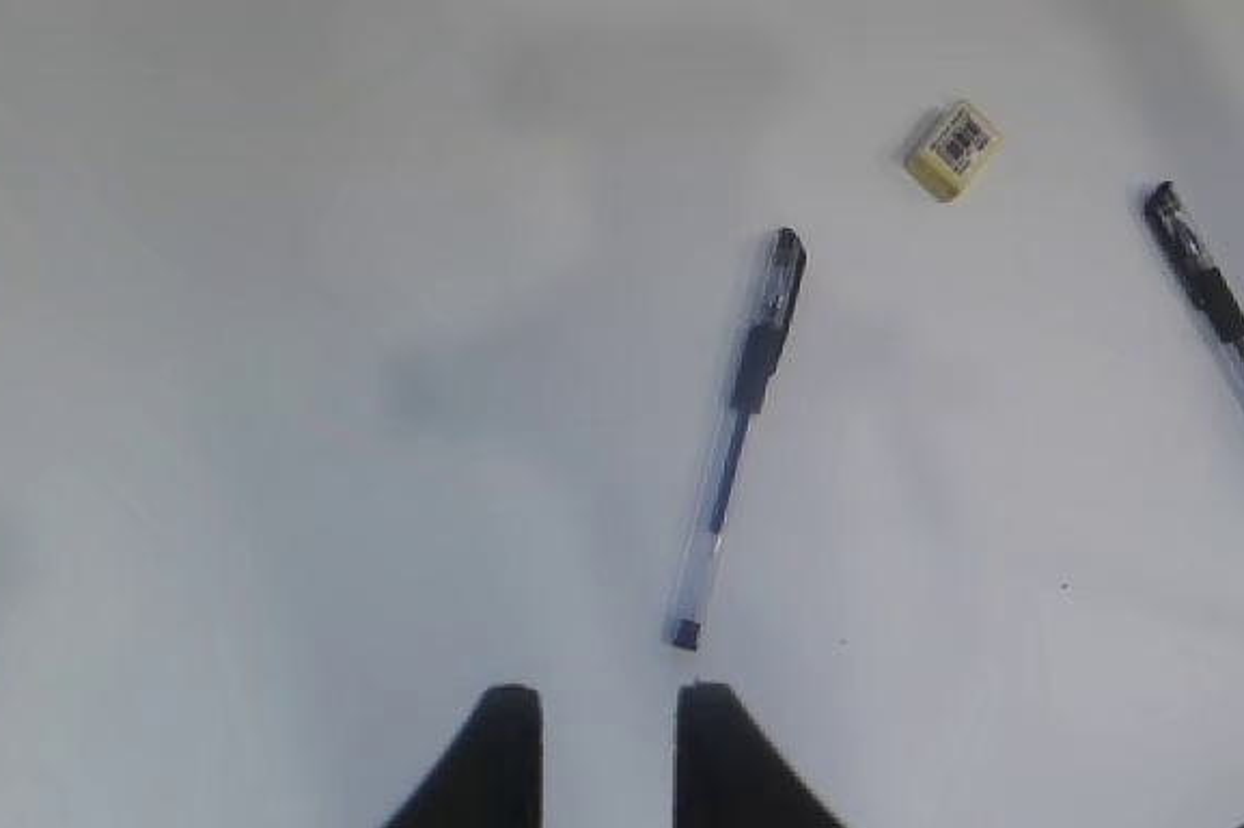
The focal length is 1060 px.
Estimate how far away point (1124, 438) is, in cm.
40.0
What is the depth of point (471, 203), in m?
0.34
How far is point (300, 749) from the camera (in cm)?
29.9
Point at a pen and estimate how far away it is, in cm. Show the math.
Location: (770, 324)
Endpoints: (680, 648), (794, 234)
Apparent size = sqrt((794 - 680)^2 + (648 - 234)^2) = 429 px
True size: about 14.7 cm
Depth = focal length * true size / apparent size = 1060 * 14.7 / 429 = 36.3 cm
